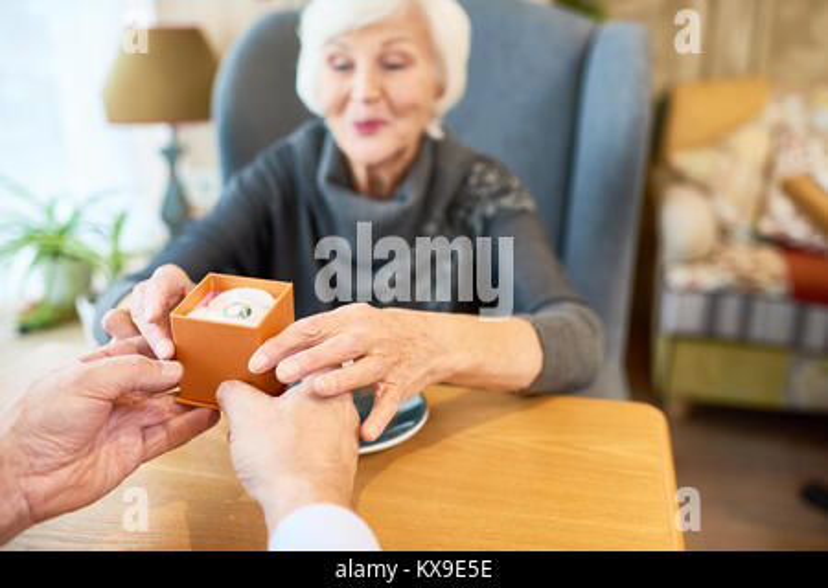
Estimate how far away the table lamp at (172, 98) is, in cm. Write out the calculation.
Opposite edges: (200, 29), (168, 235)
Physical span ≈ 33.6 cm
Span in pixels = √((200 − 168)² + (235 − 29)²) = 208 px
Focal length ≈ 690 px
Depth = focal length × physical span ÷ span in pixels = 690 × 33.6 ÷ 208 = 111.5 cm
